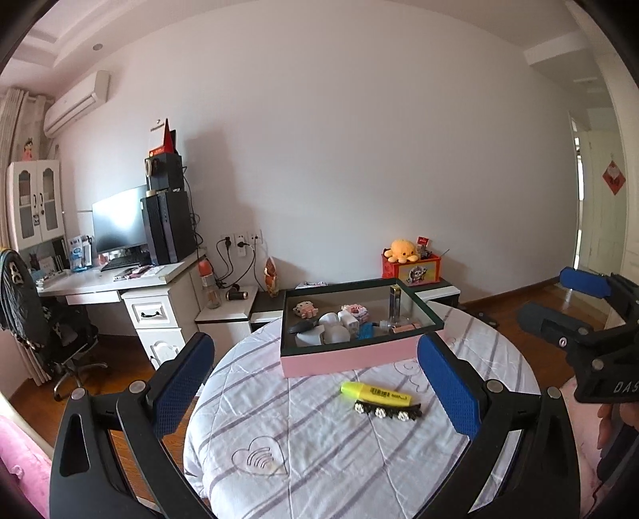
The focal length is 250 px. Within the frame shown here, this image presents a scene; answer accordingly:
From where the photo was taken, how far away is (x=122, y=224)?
3.955 feet

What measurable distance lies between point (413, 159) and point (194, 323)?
1616mm

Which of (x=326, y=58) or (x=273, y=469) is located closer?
(x=273, y=469)

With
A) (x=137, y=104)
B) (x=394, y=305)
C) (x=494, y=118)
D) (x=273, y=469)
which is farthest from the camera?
(x=494, y=118)

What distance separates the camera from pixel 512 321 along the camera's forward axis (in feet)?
4.64

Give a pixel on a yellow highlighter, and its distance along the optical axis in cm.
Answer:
(376,393), 30.2 cm

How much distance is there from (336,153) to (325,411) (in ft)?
4.50

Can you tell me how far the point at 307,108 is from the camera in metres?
1.28

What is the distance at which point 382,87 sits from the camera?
125.6cm

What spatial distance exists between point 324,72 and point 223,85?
647 mm

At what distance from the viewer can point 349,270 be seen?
1551mm

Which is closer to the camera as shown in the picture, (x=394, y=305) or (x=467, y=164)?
(x=394, y=305)

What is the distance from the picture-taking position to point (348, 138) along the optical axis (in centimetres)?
134.2

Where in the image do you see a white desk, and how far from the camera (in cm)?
(131, 288), 92.0 cm

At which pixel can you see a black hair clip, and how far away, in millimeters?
(387, 411), 273 millimeters

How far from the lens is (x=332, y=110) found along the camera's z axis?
50.79 inches

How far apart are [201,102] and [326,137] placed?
84.2 centimetres

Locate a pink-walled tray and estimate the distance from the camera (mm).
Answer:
[352, 359], 369 mm

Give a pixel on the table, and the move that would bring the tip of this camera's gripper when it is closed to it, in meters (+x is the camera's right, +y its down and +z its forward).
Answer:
(320, 459), offset (0.007, 0.192, 0.087)

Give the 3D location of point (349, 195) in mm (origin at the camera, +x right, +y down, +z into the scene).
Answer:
(212, -403, 1431)

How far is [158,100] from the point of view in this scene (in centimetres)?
115.5

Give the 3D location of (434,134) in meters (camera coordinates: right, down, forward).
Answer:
(0.813, -0.865, 1.354)
